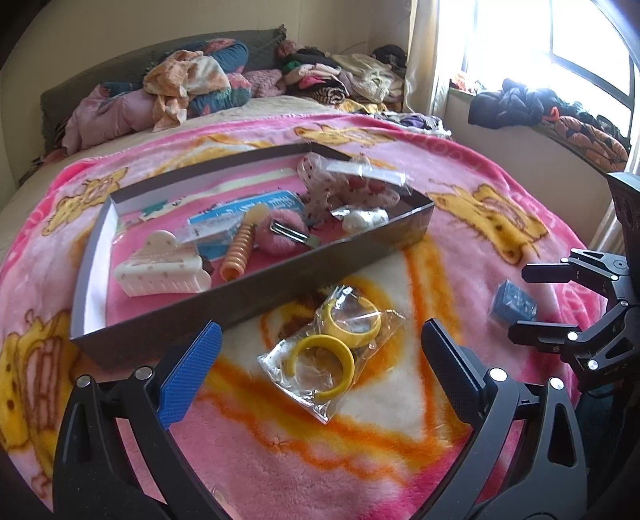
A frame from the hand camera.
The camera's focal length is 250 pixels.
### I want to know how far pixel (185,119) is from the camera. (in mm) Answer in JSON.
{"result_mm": 818}

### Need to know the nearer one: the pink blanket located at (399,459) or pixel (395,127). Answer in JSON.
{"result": "pink blanket located at (399,459)"}

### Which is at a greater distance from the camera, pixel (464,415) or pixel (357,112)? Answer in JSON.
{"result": "pixel (357,112)"}

